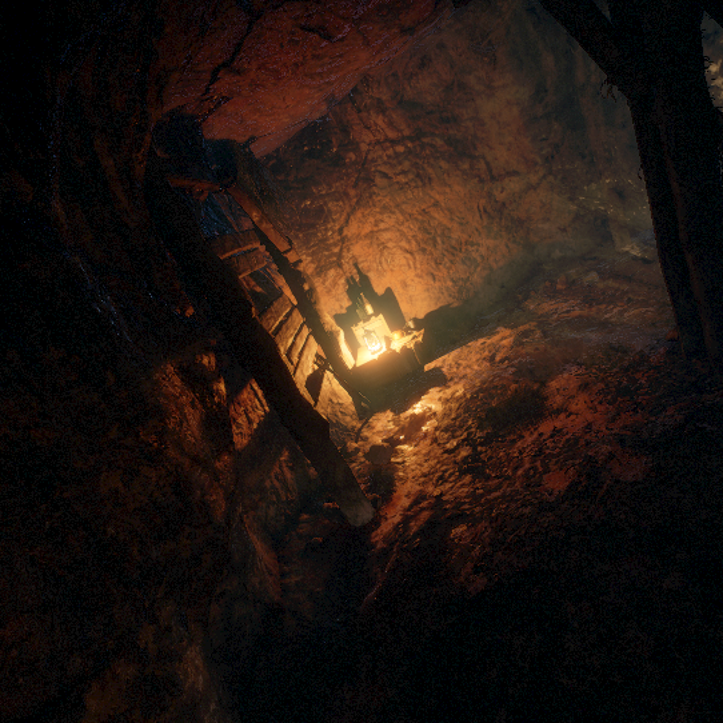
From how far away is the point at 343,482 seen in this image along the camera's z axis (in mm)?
4548

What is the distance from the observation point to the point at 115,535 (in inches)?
106

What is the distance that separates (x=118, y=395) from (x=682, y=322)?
5.09m

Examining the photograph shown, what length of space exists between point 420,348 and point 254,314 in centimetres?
412

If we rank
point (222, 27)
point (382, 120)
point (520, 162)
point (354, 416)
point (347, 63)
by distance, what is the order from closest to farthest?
point (222, 27), point (347, 63), point (354, 416), point (382, 120), point (520, 162)

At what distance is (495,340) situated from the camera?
22.8 feet

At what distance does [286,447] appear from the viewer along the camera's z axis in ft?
18.5

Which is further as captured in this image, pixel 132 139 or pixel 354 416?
pixel 354 416

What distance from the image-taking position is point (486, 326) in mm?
7874

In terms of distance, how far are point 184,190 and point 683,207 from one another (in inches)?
200

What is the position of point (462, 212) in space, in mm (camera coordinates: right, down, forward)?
(1989, -2898, 8427)

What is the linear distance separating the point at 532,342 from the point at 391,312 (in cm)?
362

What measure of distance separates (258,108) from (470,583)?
5.99 metres

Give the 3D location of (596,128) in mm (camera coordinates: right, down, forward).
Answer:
(4121, -4048, 7462)

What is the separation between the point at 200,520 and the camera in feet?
11.2

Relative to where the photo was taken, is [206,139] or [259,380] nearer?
[259,380]

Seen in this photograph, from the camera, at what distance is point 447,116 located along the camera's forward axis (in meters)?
7.77

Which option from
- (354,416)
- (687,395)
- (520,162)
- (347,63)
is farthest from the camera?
(520,162)

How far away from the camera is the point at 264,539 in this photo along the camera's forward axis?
4811mm

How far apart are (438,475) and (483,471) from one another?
55 centimetres

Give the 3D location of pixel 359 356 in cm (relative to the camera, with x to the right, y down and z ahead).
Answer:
(-2, -7, 795)

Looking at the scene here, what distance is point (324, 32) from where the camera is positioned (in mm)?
4245

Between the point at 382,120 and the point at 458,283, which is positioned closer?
the point at 382,120
